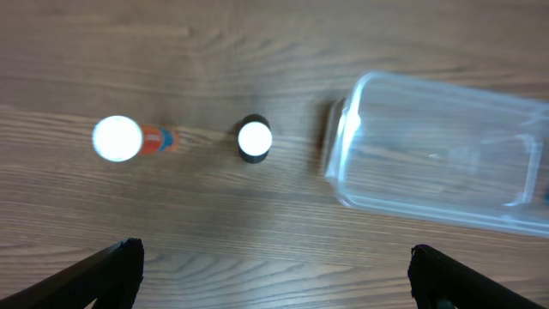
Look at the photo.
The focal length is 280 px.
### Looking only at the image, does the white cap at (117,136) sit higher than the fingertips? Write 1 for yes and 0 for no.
1.

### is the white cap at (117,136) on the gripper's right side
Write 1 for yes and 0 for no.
0

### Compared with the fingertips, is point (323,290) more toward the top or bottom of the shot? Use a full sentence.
Point (323,290) is closer to the bottom edge than the fingertips.

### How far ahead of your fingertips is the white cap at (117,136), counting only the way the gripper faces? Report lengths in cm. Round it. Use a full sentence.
The white cap at (117,136) lies ahead of the gripper tips, along the gripper axis, by 12 centimeters.

